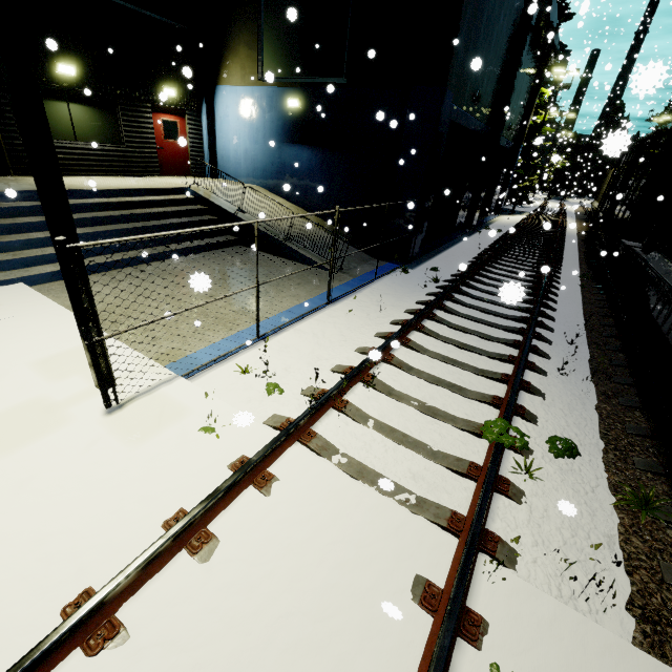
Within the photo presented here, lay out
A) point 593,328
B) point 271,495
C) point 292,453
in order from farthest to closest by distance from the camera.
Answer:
point 593,328
point 292,453
point 271,495

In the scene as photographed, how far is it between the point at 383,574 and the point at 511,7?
20.0 m

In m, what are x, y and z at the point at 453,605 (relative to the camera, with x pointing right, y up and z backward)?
(0.86, -1.98, -2.46)

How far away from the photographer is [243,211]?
1131 centimetres

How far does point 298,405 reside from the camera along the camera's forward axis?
4559 millimetres

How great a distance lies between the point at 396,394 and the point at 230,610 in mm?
3242

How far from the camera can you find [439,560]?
2920mm

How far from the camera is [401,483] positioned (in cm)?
365

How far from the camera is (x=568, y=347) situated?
6961 mm

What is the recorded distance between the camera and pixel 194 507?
2.91 m

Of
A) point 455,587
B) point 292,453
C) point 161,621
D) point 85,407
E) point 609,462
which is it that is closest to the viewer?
point 161,621

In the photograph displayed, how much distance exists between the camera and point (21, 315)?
5766 mm

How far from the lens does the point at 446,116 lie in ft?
33.6

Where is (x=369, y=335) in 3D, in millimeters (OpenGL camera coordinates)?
(650, 10, -6605)

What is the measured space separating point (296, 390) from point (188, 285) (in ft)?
15.6

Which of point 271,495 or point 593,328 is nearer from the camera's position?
point 271,495

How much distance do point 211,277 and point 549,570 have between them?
27.5ft

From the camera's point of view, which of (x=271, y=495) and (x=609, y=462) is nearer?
(x=271, y=495)

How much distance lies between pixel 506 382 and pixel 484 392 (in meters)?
0.50

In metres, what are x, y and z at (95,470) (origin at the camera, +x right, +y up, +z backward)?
(-2.39, -1.34, -3.33)

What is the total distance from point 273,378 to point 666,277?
7.93 metres

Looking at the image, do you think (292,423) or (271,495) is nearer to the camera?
(271,495)

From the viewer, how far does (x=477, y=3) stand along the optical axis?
1059 centimetres
